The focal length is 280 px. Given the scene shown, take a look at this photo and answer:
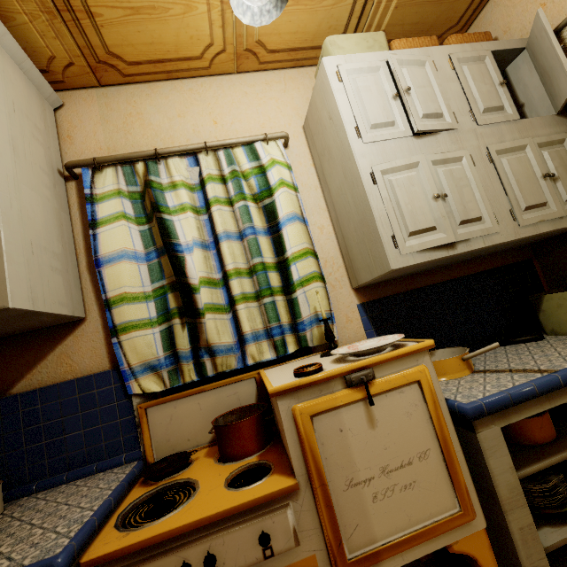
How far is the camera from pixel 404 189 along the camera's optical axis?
1.30 metres

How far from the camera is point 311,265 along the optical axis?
1.58m

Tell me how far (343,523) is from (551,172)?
188 cm

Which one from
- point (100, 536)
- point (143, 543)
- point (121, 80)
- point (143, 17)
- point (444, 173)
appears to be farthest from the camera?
point (121, 80)

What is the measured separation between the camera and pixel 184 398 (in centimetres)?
142

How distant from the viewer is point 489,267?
1.86m

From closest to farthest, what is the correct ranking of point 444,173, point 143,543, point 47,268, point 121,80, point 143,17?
point 143,543 < point 47,268 < point 444,173 < point 143,17 < point 121,80

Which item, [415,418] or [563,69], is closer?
[415,418]

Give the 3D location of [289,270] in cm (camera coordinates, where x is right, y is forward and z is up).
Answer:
(3, 155, 7)

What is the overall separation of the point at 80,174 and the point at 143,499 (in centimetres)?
165

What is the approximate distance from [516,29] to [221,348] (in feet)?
8.46

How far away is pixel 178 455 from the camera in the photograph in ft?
4.26

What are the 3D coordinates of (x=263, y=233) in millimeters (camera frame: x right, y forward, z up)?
(-116, 1652, 292)

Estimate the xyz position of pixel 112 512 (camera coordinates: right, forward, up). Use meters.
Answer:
(-0.60, 1.00, -0.80)

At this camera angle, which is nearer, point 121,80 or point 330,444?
point 330,444

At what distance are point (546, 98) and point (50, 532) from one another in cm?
293

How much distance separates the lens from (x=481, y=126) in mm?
1461

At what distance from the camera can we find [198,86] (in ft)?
5.98

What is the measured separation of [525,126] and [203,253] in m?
1.85

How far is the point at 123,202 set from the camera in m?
1.54

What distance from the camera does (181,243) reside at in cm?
149

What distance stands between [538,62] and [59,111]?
8.91ft

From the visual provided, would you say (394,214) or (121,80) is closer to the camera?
(394,214)
